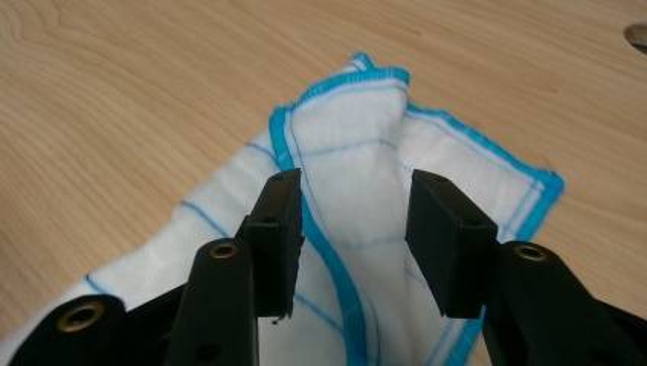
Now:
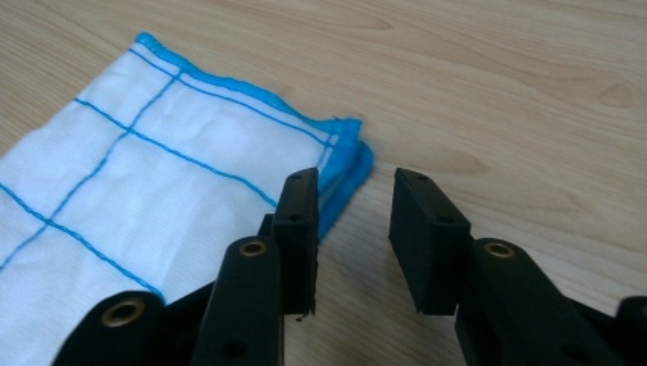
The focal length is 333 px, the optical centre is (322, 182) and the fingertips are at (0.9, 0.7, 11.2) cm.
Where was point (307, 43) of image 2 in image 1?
[487, 90]
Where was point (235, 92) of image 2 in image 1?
[444, 121]
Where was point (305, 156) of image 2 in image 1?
[510, 189]
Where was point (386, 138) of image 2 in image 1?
[568, 179]
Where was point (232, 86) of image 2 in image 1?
[442, 115]
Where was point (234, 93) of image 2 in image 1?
[443, 122]
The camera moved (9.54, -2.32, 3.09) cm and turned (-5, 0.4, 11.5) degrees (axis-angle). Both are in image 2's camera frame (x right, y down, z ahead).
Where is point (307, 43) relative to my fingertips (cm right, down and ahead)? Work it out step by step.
Match in image 1: (487, 90)
Lens distortion: small
Without the rotation = (487, 90) rotated by (5, -0.4, -11.5) degrees = (464, 26)
Disparity in x = 464 − 307 = 157 px
Pixels from centre = 464 − 322 = 142 px
Depth = (focal length × move right − pixels from centre × move ahead) / disparity = (333 × 9.54 − 142 × 3.09) / 157 = (3176.82 − 438.78) / 157 = 2738.04 / 157 = 17.4 cm
Right of the camera = (x − centre x) × depth / focal length = (307 − 322) × 17.4 / 333 = -0.8 cm
Down from the camera = (y − centre y) × depth / focal length = (43 − 182) × 17.4 / 333 = -7.3 cm
From the fingertips = (right, down, depth) − fingertips = (-0.8, -7.3, 17.4) − (0.9, 0.7, 11.2) = (-1.7, -8.0, 6.2) cm
Would closing now pinch that exact spot? no
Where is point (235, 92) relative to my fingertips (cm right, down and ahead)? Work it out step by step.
Match in image 1: (444, 121)
Lens distortion: small
Without the rotation = (444, 121) rotated by (5, -0.4, -11.5) degrees = (426, 67)
Disparity in x = 426 − 235 = 191 px
Pixels from centre = 426 − 322 = 104 px
Depth = (focal length × move right − pixels from centre × move ahead) / disparity = (333 × 9.54 − 104 × 3.09) / 191 = (3176.82 − 321.36) / 191 = 2855.46 / 191 = 15.0 cm
Right of the camera = (x − centre x) × depth / focal length = (235 − 322) × 15.0 / 333 = -3.9 cm
Down from the camera = (y − centre y) × depth / focal length = (92 − 182) × 15.0 / 333 = -4.1 cm
From the fingertips = (right, down, depth) − fingertips = (-3.9, -4.1, 15.0) − (0.9, 0.7, 11.2) = (-4.8, -4.8, 3.8) cm
Would closing now pinch that exact spot? no
